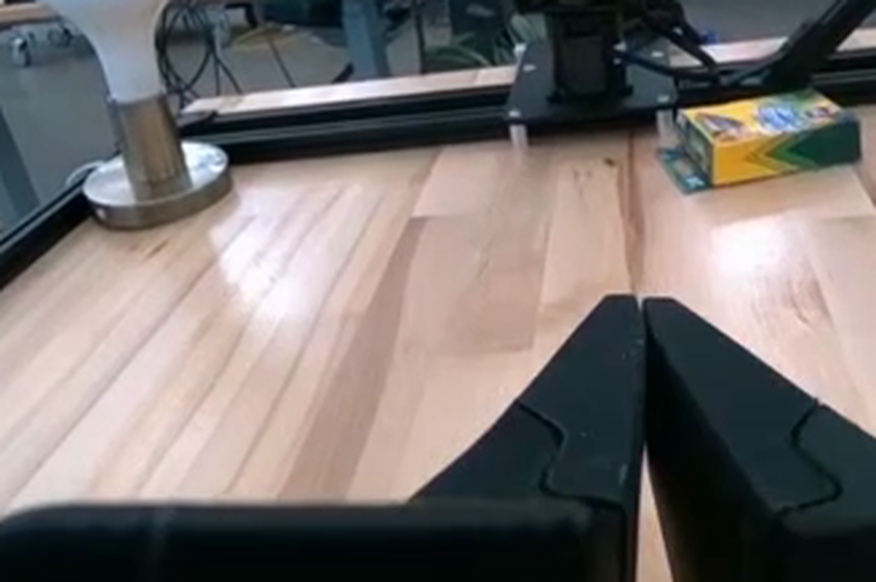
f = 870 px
End to end, the box located at [775, 134] spans about 12.3 cm.
